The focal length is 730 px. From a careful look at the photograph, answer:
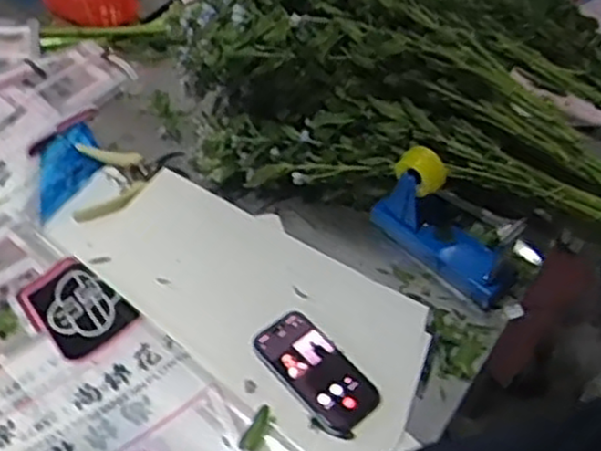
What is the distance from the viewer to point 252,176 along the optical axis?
0.93 meters

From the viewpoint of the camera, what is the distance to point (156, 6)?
3.942 ft

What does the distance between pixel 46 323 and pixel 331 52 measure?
0.46 m

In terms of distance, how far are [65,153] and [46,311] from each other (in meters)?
0.25

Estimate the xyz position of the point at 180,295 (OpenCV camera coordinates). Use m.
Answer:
(-0.143, 0.083, 0.867)

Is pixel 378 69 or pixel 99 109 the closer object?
pixel 378 69

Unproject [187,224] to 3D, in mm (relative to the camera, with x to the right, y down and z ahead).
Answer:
(-143, -2, 924)

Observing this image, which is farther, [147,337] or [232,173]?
[232,173]

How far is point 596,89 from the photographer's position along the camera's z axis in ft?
2.90

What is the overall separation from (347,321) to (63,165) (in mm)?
451

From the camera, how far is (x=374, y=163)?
87.7 cm

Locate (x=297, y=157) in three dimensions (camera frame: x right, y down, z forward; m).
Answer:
(-0.003, -0.085, 0.909)

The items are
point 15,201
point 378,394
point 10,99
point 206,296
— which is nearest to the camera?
point 378,394

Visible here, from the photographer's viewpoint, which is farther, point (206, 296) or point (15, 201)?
point (15, 201)

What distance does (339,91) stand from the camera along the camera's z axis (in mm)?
874

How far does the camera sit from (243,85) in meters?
0.91

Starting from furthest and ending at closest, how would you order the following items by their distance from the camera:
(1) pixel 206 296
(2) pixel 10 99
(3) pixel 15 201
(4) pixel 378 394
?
(2) pixel 10 99
(3) pixel 15 201
(1) pixel 206 296
(4) pixel 378 394

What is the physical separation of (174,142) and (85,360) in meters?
0.33

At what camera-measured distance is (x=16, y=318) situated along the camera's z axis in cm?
85.3

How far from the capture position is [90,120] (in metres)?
1.07

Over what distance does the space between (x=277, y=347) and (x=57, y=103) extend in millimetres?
512

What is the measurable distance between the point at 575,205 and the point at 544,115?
0.353 ft

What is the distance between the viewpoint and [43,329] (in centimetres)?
84.4
